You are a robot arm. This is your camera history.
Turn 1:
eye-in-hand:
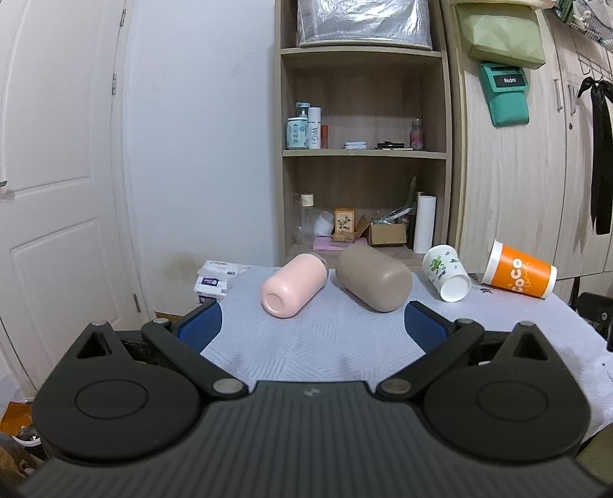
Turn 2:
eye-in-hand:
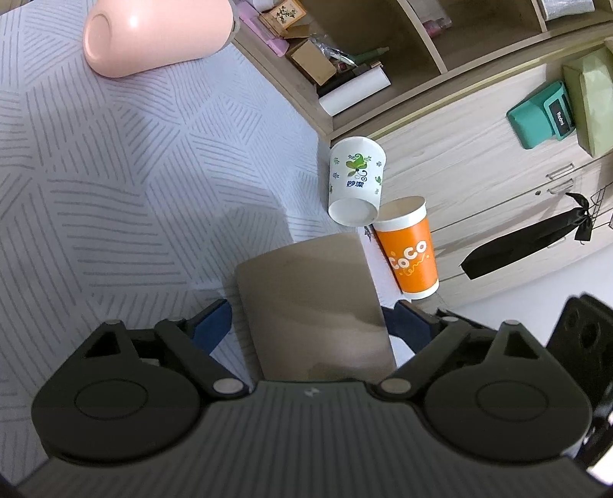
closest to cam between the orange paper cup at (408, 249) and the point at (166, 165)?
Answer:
point at (166, 165)
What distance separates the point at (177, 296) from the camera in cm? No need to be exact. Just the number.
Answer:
14
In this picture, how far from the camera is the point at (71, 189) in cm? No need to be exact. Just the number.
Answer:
10
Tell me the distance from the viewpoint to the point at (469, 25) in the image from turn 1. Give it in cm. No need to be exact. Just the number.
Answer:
48
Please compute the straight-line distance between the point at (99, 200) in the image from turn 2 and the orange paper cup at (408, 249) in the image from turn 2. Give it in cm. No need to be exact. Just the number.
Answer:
34
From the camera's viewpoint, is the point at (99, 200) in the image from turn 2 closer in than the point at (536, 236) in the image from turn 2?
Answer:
yep
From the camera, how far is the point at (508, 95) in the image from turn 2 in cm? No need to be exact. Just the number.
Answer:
45
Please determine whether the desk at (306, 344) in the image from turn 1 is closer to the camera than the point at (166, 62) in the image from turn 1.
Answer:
yep
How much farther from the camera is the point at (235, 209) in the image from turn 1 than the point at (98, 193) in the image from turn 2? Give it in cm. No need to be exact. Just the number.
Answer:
109
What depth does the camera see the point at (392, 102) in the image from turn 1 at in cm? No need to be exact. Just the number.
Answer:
93
